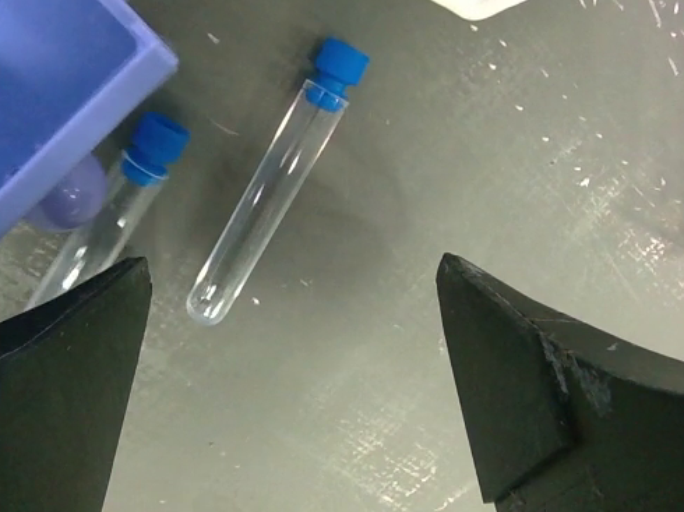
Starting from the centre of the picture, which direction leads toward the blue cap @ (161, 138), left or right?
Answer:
Left
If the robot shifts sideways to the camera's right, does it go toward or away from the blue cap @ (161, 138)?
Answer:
Away from
